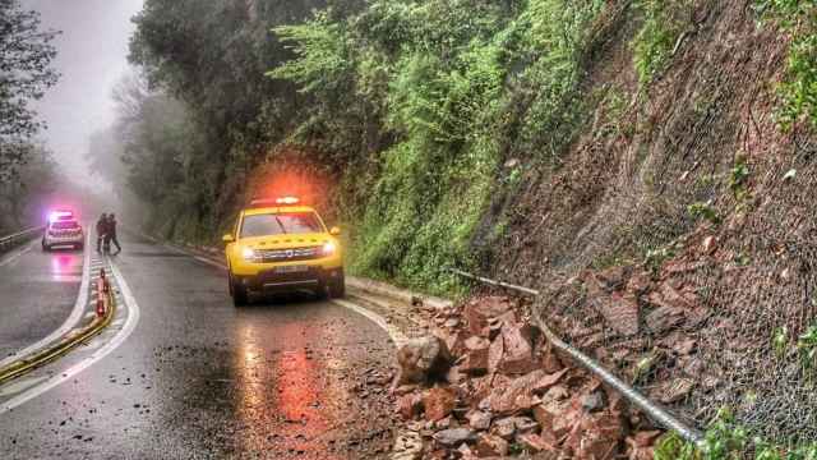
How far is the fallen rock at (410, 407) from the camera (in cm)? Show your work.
Edges: (396, 405), (421, 405)
True size ≈ 21.9 cm
Apparent size = 421 − 396 = 25 px
Focal length ≈ 780 px
Distance from the camera = focal length × true size / apparent size = 780 × 21.9 / 25 = 683.3 cm
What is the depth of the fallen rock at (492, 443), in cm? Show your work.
Edges: (475, 445), (508, 445)
True size ≈ 22.9 cm
Apparent size = 508 − 475 = 33 px
Distance from the camera = focal length × true size / apparent size = 780 × 22.9 / 33 = 541.3 cm
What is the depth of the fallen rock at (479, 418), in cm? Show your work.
Edges: (467, 417), (492, 417)
True size ≈ 18.7 cm
Apparent size = 492 − 467 = 25 px
Distance from the camera = focal length × true size / apparent size = 780 × 18.7 / 25 = 583.4 cm
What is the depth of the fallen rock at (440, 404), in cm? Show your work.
Edges: (438, 386), (438, 420)
True size ≈ 28.6 cm
Apparent size = 420 − 386 = 34 px
Distance from the camera = focal length × true size / apparent size = 780 × 28.6 / 34 = 656.1 cm
